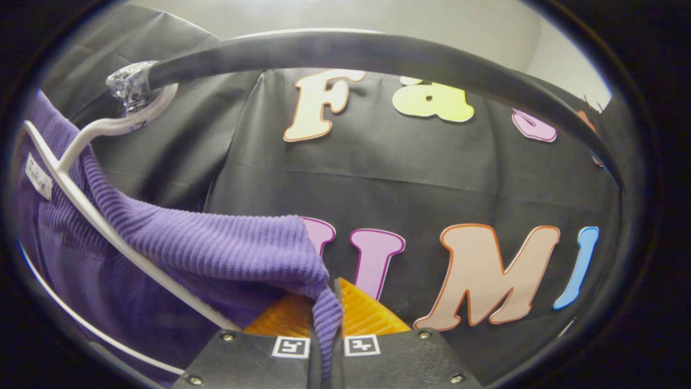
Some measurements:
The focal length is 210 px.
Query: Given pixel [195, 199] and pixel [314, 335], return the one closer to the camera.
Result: pixel [314, 335]
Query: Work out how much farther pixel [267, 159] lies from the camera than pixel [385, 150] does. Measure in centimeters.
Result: 10.2
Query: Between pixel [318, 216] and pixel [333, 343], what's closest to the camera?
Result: pixel [333, 343]
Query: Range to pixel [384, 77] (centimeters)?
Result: 58.3
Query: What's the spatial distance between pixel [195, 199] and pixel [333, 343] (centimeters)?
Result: 65.2
